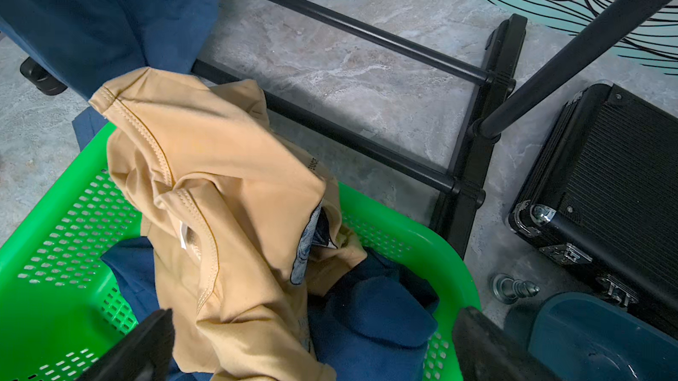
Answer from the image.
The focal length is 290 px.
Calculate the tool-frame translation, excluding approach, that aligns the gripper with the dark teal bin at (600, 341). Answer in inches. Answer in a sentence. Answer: Move the gripper 11.6 inches to the right and 7.8 inches down.
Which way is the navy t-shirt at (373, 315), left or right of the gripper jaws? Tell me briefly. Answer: Pretty sure it's right.
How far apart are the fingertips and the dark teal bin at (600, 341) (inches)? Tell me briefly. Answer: I estimate 14.8 inches.
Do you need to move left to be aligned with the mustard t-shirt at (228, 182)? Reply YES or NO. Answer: YES.
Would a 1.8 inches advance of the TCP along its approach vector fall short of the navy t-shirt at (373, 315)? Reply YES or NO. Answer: YES.
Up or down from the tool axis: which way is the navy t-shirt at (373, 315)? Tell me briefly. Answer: Go down.
